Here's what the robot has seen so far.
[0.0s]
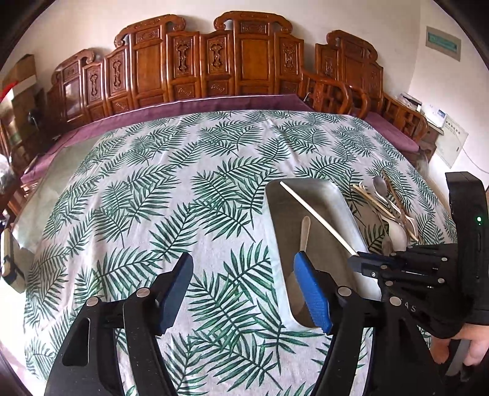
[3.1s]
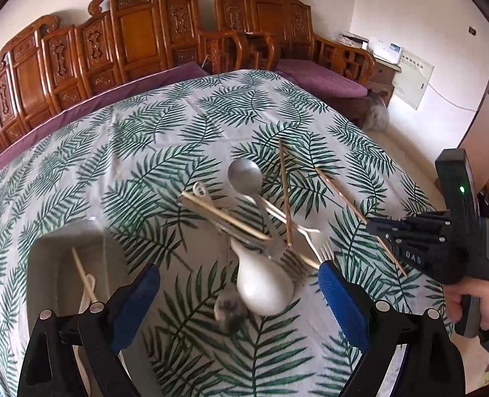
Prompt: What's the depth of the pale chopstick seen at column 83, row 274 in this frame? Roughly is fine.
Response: 169 millimetres

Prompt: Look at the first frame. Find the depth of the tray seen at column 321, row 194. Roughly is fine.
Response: 301 millimetres

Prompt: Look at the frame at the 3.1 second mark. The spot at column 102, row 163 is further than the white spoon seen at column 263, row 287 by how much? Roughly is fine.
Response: 125 millimetres

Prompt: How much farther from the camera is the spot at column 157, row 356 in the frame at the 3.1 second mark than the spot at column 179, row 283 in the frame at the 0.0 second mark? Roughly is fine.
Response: 44 millimetres

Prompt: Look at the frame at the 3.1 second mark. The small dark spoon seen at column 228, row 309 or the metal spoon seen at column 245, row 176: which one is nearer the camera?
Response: the small dark spoon

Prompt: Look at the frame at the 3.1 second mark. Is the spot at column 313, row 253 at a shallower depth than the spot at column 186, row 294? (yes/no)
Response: no

